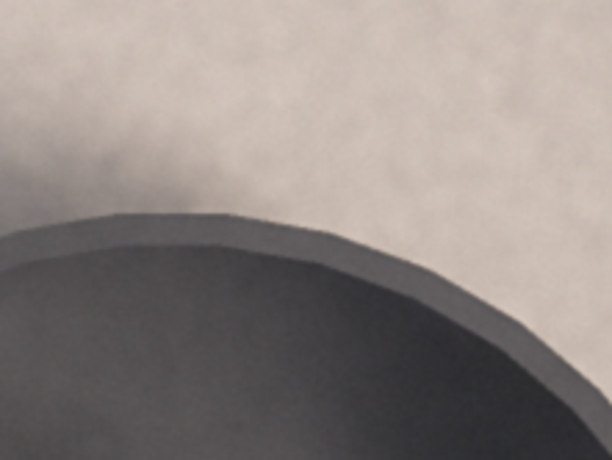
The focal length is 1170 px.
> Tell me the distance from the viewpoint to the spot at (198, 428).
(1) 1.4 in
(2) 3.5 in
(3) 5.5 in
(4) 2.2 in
3
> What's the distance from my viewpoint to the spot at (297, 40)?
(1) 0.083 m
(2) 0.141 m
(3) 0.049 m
2
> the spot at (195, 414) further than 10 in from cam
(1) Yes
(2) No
2
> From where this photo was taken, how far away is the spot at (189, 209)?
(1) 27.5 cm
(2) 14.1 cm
2
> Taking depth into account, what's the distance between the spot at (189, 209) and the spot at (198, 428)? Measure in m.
0.026 m
